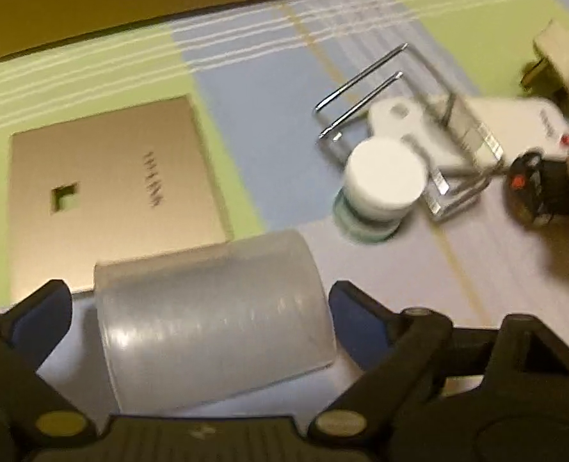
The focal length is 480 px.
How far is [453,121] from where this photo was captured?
21.2 centimetres

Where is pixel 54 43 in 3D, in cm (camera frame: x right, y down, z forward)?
(-13.1, -10.7, 23.5)

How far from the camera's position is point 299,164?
214mm

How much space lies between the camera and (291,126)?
0.733ft

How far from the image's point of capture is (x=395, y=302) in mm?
190

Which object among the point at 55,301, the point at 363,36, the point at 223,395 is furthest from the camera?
the point at 363,36

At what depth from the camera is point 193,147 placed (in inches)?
7.98

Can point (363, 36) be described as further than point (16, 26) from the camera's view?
Yes

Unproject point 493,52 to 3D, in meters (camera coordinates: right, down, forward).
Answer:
(0.135, -0.105, 0.263)

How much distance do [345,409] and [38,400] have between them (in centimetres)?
4.8

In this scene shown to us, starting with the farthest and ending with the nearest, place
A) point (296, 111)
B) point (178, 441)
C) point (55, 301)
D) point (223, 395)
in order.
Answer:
point (296, 111), point (223, 395), point (55, 301), point (178, 441)

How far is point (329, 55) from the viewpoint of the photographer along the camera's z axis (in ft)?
0.81

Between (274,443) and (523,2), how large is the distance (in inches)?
13.91

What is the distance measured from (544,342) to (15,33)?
269 mm

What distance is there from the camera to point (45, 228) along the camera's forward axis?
178mm

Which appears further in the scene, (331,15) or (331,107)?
(331,15)

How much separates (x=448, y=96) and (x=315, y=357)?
14.0 cm

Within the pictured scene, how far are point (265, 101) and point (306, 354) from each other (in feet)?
0.43

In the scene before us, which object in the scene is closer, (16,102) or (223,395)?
(223,395)

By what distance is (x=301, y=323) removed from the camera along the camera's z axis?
14.7cm

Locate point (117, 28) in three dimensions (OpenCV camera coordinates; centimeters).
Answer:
(-9.4, -11.6, 24.4)

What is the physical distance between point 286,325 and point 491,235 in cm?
11.6

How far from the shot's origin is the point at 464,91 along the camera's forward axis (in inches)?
9.66
